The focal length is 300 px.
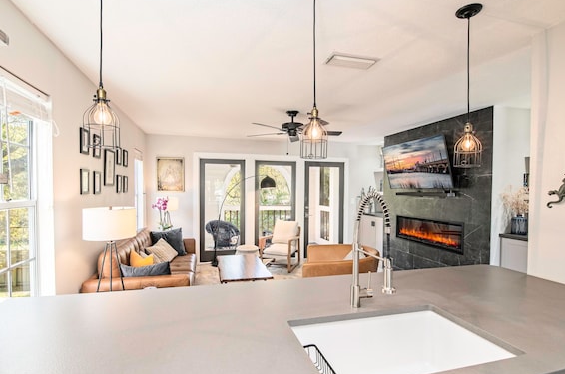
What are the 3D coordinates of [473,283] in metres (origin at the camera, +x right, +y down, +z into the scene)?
(1.08, 0.55, 1.70)

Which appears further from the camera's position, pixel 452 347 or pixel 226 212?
pixel 226 212

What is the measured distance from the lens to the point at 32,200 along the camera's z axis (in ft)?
6.58

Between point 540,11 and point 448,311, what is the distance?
5.87 ft

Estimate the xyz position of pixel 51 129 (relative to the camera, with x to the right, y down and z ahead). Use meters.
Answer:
(-1.69, -0.42, 2.12)

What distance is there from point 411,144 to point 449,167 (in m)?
0.78

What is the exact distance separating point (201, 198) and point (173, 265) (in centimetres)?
204

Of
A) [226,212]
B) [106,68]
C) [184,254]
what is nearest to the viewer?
[106,68]

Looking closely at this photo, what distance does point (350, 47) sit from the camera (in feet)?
7.23

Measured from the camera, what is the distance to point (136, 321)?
1115mm

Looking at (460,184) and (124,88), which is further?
(460,184)

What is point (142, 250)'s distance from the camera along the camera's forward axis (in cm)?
387

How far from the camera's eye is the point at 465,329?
1207 mm

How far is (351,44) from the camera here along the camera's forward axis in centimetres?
216

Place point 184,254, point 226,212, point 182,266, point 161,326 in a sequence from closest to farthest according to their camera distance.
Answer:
1. point 161,326
2. point 182,266
3. point 184,254
4. point 226,212

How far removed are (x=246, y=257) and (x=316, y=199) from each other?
273 centimetres

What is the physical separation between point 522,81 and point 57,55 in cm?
401

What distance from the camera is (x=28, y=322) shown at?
1.08 metres

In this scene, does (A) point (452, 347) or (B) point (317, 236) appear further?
(B) point (317, 236)

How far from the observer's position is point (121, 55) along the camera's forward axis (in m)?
2.28

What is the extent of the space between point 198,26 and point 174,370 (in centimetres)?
188

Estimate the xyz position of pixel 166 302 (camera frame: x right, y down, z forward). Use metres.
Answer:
(-0.53, 0.52, 1.30)

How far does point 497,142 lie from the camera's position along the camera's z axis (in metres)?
3.79
